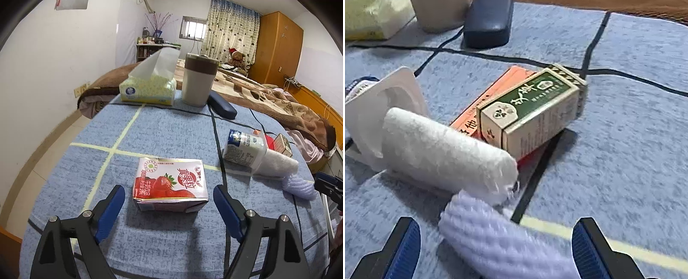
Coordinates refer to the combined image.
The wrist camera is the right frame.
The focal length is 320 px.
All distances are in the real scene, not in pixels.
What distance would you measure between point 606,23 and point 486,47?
0.142m

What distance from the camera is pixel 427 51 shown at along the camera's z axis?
0.341 m

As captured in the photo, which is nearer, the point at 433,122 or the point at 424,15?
the point at 433,122

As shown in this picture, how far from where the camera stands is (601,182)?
19.7 centimetres

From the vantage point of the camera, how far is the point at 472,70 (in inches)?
11.98

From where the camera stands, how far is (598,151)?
0.706 ft

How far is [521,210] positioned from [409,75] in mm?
122

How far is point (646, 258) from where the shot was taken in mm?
159

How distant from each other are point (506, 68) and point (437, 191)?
146 mm

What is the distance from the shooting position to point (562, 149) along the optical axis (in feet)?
0.725

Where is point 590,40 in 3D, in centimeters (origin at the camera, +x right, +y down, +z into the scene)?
(7.8, -10.3, 31.7)

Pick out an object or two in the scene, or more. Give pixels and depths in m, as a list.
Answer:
- white foam roll (449, 155): 0.173 m
- tipped plastic cup (380, 111): 0.204 m
- lilac foam roll (521, 264): 0.138 m
- green-and-white box (532, 110): 0.187 m

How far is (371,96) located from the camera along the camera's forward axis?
0.648 feet

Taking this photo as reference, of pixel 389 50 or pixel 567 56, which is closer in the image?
pixel 567 56

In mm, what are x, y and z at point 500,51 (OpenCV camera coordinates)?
(-15, -90, 317)

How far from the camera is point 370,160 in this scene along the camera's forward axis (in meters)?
0.216

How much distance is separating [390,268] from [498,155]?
9.2cm

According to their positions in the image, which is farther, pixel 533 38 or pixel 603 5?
pixel 603 5
